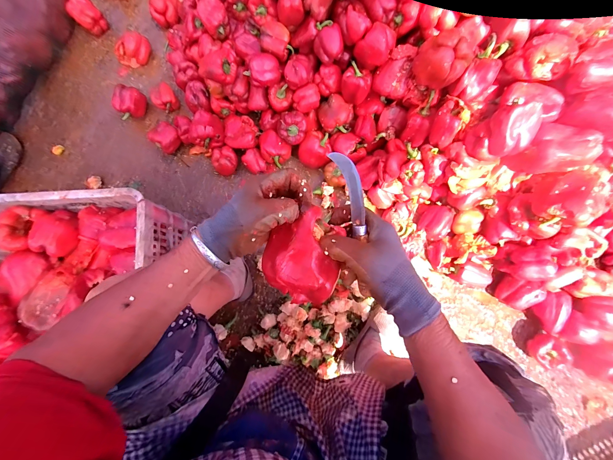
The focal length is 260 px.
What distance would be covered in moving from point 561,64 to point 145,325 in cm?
88.4

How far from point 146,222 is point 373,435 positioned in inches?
20.73

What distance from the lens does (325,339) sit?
0.701 metres

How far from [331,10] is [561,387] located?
1196mm

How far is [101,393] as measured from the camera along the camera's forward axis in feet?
0.806

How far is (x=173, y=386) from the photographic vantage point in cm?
32.5

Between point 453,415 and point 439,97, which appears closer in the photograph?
point 453,415

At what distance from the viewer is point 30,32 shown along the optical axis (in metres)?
0.811

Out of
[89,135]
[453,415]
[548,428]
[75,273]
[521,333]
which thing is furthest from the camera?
[89,135]

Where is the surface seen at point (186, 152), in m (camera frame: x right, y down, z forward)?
(-0.398, -0.257, 0.864)

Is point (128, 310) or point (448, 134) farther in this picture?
point (448, 134)

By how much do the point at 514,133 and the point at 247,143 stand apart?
2.178 feet

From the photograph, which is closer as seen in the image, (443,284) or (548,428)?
(548,428)

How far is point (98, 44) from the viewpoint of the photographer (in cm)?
98.5

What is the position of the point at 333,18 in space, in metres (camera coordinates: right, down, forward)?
(0.070, -0.556, 0.687)

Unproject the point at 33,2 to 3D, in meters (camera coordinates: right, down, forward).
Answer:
(-0.833, -0.693, 0.796)

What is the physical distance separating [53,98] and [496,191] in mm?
1470

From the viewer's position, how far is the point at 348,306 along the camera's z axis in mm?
714

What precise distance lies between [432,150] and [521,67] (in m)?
0.227

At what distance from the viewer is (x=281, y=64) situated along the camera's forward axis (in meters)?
0.726

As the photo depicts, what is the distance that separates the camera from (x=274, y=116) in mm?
802

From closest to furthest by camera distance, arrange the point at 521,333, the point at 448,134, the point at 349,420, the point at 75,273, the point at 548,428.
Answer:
1. the point at 548,428
2. the point at 349,420
3. the point at 75,273
4. the point at 448,134
5. the point at 521,333

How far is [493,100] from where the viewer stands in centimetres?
63.3
